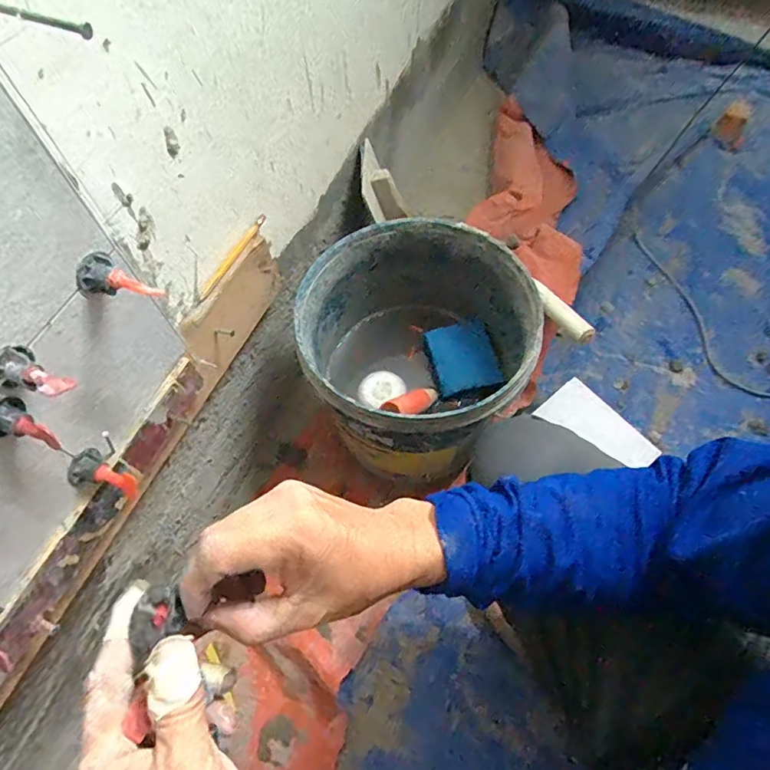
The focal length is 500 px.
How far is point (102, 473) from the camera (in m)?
0.428
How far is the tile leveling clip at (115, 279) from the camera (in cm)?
37.9
